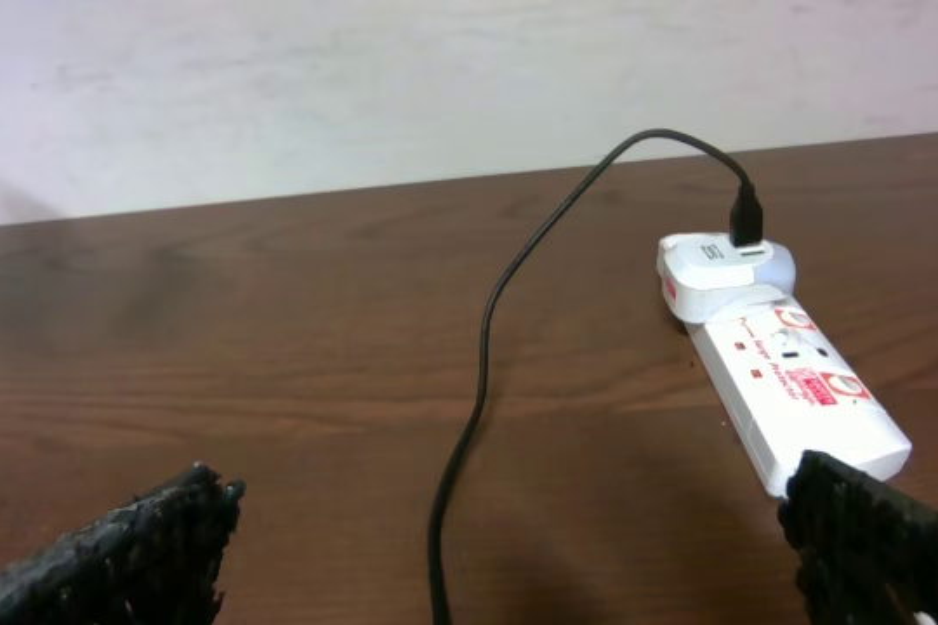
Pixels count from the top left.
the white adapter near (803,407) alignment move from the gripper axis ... right: 15 cm, down: 8 cm
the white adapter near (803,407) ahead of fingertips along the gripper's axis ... 15 cm
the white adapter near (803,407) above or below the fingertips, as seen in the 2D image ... above
